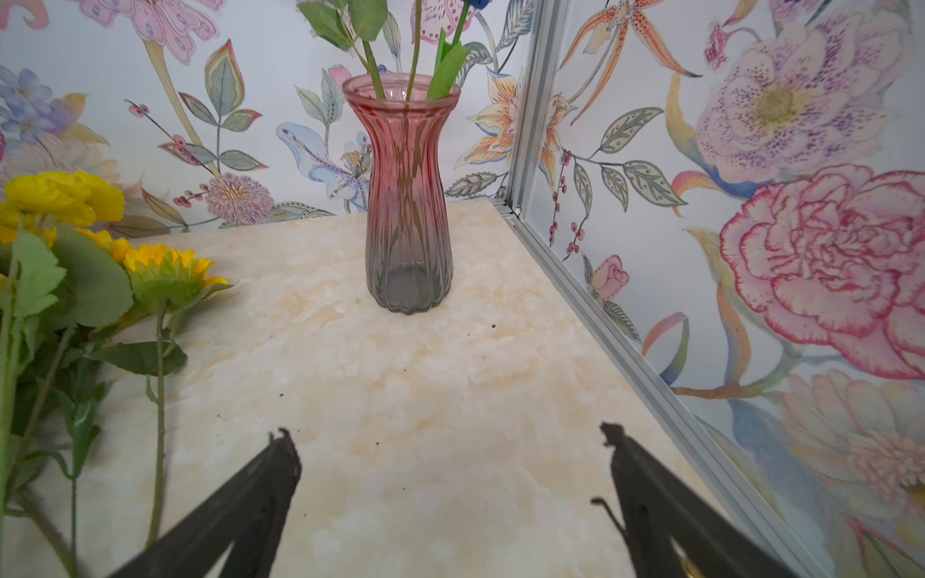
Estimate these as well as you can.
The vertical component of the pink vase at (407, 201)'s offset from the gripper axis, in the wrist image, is 12 millimeters up.
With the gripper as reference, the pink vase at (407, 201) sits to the left.
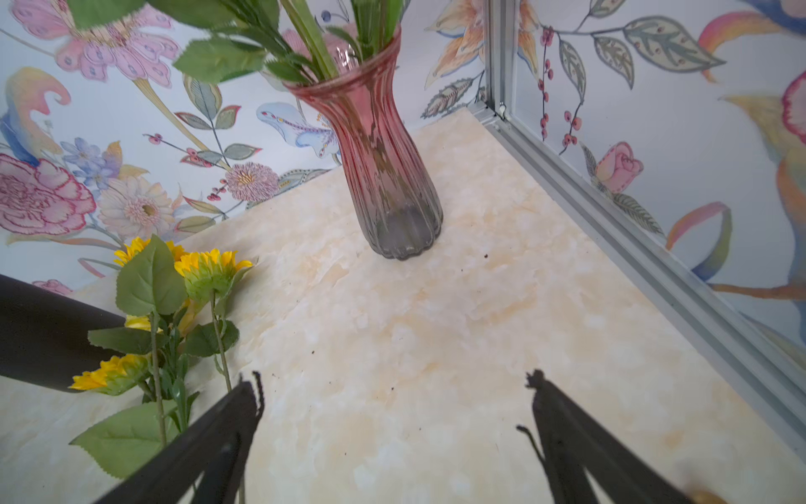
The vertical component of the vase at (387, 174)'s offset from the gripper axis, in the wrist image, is 22 millimeters up.
